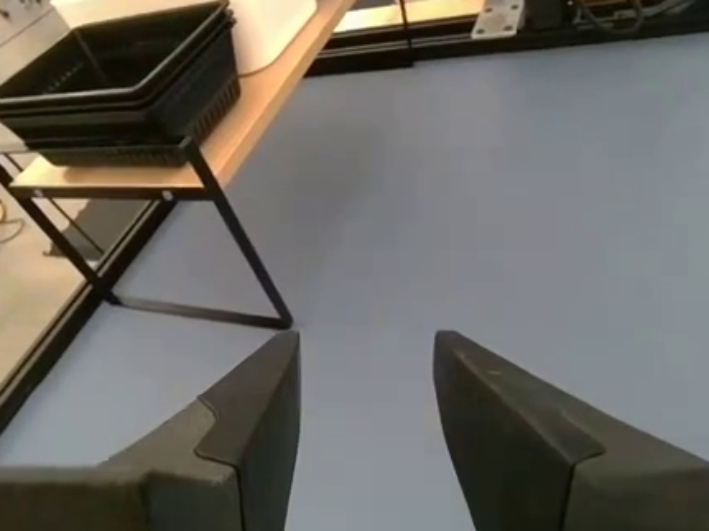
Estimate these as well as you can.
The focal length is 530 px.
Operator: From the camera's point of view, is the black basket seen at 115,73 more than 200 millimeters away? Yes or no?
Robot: yes
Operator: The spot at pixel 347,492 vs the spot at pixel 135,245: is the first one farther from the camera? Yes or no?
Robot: no
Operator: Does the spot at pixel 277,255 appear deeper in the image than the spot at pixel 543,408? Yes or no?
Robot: yes
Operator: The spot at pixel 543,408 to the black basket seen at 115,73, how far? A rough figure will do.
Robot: approx. 440 millimeters
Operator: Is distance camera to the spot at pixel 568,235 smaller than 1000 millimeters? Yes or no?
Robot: yes
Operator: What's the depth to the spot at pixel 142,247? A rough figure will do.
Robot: approx. 557 millimeters
